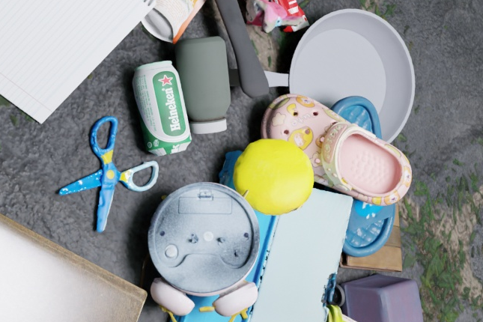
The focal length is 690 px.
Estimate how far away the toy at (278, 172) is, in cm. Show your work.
Edges: (233, 177), (313, 177)
Actual size: about 9.3 cm
Apparent size = 313 - 233 = 80 px
Distance from the camera = focal length * actual size / apparent size = 690 * 9.3 / 80 = 80.2 cm
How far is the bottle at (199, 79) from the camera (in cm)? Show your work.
Edges: (198, 38), (209, 133)
Actual size: about 11.2 cm
Apparent size = sqrt((209 - 198)^2 + (133 - 38)^2) = 96 px
Distance from the camera = focal length * actual size / apparent size = 690 * 11.2 / 96 = 80.5 cm
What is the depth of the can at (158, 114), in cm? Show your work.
Edges: (152, 62), (171, 153)
Actual size: about 10.4 cm
Apparent size = sqrt((171 - 152)^2 + (153 - 62)^2) = 93 px
Distance from the camera = focal length * actual size / apparent size = 690 * 10.4 / 93 = 77.2 cm
